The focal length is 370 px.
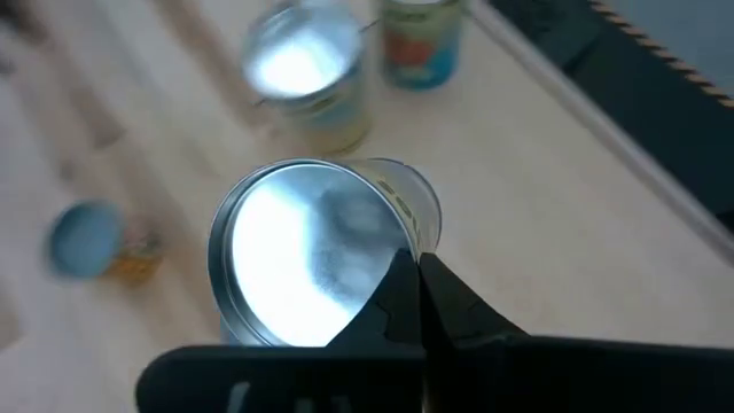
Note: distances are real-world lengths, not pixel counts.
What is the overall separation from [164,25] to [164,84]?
73 millimetres

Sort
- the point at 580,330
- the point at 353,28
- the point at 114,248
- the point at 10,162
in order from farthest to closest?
the point at 10,162, the point at 114,248, the point at 580,330, the point at 353,28

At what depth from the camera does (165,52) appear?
39.3 centimetres

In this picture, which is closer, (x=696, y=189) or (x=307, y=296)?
(x=307, y=296)

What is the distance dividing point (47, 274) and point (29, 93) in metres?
0.201

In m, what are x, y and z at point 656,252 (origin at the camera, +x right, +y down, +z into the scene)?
(0.205, 0.030, 0.266)

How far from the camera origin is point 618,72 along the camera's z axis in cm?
69.2

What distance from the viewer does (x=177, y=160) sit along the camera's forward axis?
36.3cm

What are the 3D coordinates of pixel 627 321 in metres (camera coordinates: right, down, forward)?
(0.178, 0.077, 0.257)

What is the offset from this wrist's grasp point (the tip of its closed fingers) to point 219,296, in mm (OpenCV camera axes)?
(-63, 11, 19)

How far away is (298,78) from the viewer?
212mm

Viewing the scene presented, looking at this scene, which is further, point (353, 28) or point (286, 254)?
point (353, 28)

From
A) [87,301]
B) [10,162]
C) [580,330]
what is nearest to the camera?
[580,330]

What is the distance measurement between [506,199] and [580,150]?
2.78 inches

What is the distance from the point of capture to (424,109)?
1.006 feet

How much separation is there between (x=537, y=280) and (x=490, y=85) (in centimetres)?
16.0

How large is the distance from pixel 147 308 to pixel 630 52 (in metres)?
0.920

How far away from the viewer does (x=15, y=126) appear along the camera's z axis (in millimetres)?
384

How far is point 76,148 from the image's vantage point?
1.225ft

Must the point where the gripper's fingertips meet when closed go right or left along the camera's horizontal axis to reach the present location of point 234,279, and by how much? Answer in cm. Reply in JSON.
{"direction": "left", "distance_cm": 5.9}

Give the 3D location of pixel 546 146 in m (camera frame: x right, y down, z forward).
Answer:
(0.137, -0.051, 0.291)

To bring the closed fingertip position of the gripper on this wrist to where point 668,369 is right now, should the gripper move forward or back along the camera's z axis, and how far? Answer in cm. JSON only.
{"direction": "back", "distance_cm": 7.5}

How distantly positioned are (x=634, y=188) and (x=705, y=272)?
0.073m

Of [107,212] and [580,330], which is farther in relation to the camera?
[107,212]

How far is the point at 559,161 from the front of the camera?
0.287 meters

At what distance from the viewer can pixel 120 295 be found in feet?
1.099

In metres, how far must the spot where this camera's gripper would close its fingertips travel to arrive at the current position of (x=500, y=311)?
0.184
